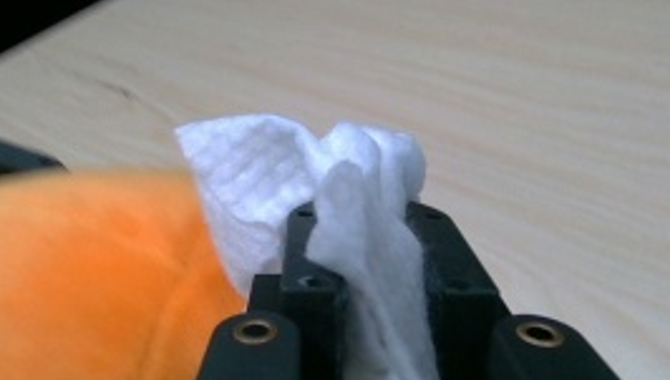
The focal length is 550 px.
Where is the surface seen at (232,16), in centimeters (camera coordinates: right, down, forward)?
(-8.7, -14.7, 46.2)

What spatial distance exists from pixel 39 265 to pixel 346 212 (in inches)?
2.39

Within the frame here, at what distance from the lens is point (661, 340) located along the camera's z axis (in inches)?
7.38

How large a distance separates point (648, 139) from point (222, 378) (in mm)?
261

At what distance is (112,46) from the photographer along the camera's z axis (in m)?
0.466

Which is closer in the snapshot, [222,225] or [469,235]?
[222,225]

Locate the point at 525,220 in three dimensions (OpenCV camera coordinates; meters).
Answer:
(0.081, 0.013, 0.238)

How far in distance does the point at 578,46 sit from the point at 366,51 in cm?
13.0

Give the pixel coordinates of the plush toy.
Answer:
[28, 318]

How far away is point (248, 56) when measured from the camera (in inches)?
15.78

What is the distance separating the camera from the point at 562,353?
0.214 ft

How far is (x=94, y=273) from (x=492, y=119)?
9.37 inches

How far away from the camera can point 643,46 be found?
32.0 centimetres

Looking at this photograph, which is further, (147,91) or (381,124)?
(147,91)

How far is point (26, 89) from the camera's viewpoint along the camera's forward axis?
1.417ft

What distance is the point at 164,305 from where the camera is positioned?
0.317 feet

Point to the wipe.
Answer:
[280,172]

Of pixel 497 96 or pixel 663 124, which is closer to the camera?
pixel 663 124

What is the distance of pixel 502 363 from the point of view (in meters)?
0.066
